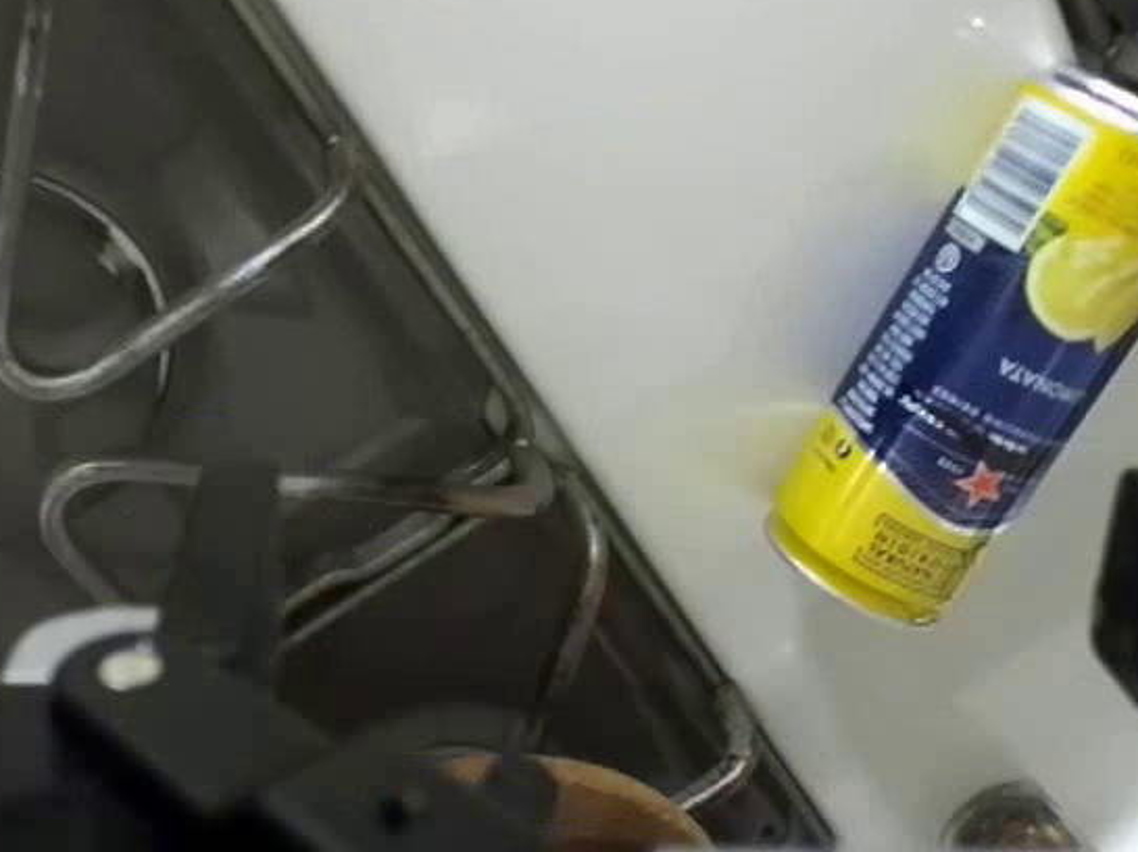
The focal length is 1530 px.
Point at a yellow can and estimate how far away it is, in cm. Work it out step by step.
Pixel: (999, 346)
Edge pixels: (901, 283), (1093, 404)
Size in the image = sqrt((1093 - 901)^2 + (404 - 283)^2) = 227 px
Actual size: about 5.6 cm
Distance from the camera = focal length * actual size / size in the image = 1530 * 5.6 / 227 = 37.7 cm
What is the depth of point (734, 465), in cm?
44.5
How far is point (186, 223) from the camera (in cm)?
37.1
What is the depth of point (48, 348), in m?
0.38
